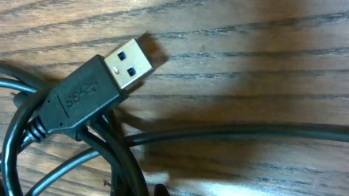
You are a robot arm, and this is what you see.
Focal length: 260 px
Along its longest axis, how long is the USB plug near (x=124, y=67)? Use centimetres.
4.9 centimetres.

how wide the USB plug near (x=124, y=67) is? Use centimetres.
1.7 centimetres.

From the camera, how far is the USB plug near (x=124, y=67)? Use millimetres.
83 millimetres.

